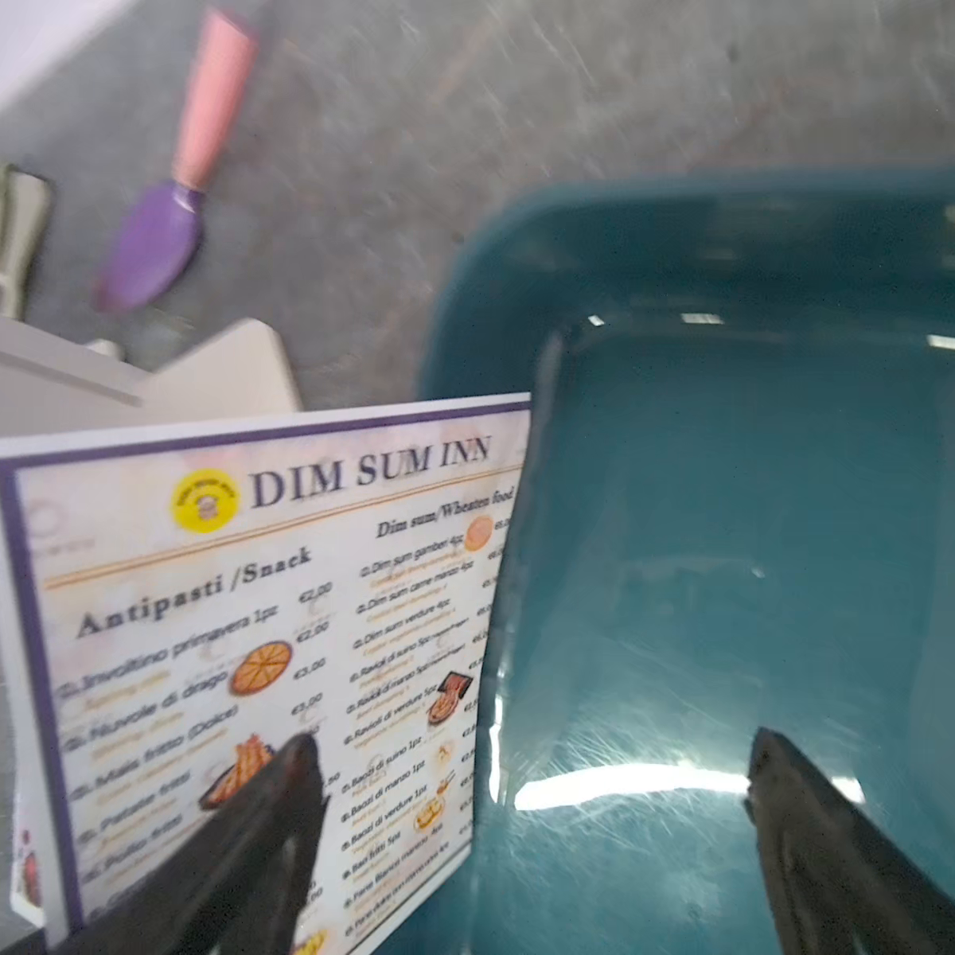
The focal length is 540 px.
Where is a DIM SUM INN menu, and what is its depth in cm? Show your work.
Pixel: (259, 630)
Endpoints: (10, 712), (479, 670)
Span in the image = √((479 - 10)² + (712 - 670)²) = 471 px
Real span ≈ 13.0 cm
Depth = focal length × real span / span in the image = 540 × 13.0 / 471 = 14.9 cm
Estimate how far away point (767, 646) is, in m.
0.20
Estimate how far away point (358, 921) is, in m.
0.18
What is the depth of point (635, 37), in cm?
23.7
